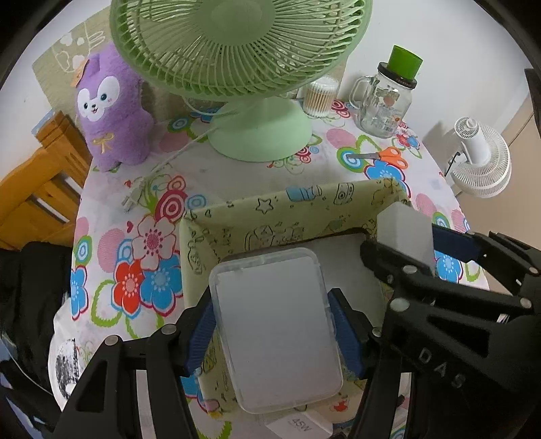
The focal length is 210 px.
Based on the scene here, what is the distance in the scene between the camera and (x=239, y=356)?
0.285 feet

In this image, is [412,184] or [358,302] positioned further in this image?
[412,184]

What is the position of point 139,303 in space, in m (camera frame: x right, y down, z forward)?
(-0.161, 0.082, 0.204)

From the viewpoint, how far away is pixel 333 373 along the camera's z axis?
8.5 centimetres

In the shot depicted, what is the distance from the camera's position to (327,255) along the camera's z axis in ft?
0.751

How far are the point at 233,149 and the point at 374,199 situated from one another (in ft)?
0.687

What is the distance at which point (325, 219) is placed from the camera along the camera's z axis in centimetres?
18.6

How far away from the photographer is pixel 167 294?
0.694 ft

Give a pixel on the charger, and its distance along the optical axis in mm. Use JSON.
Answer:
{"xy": [404, 233], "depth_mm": 109}

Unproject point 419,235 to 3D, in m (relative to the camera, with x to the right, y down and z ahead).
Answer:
(0.095, 0.000, 0.110)

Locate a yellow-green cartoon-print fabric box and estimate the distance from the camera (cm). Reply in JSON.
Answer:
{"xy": [271, 216], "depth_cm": 16.2}

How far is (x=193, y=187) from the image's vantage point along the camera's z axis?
26.6 centimetres

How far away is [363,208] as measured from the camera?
184mm

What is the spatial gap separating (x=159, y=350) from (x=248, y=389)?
0.050 meters

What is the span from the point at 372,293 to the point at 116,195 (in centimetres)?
38.8

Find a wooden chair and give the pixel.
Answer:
(34, 182)

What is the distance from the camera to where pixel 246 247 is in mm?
202

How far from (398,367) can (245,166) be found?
0.285 metres

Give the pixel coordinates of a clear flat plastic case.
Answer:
(276, 328)

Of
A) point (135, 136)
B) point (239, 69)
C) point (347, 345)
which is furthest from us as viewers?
point (135, 136)

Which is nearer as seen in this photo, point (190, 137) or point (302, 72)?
point (302, 72)
